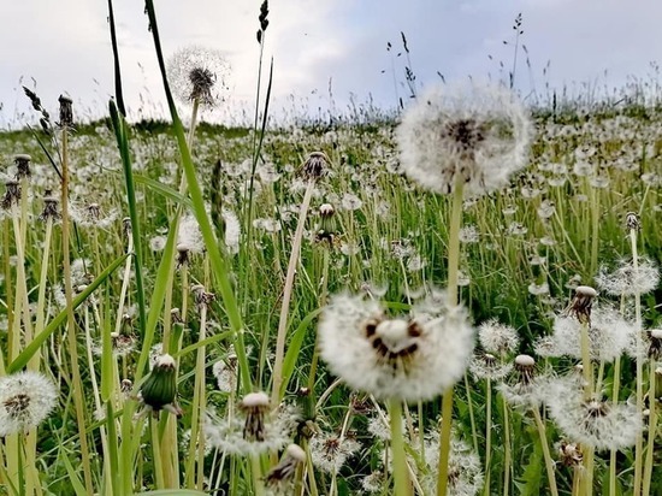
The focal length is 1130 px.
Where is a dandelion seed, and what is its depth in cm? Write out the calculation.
Position in the image: (395, 347)
Edge pixels: (319, 338), (470, 355)
Size in pixels = √((470 - 319)² + (355 - 338)²) = 152 px
Physical size ≈ 4.8 cm
Depth = focal length · physical size / size in pixels = 1130 · 4.8 / 152 = 35.7 cm
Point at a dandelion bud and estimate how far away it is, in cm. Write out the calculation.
Position in the image: (160, 385)
Edge pixels: (155, 413), (166, 354)
Size in pixels = √((166 - 155)² + (413 - 354)²) = 60 px
Physical size ≈ 2.4 cm
Depth = focal length · physical size / size in pixels = 1130 · 2.4 / 60 = 45.2 cm
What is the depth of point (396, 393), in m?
0.353
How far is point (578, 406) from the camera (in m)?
0.531
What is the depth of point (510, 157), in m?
0.406
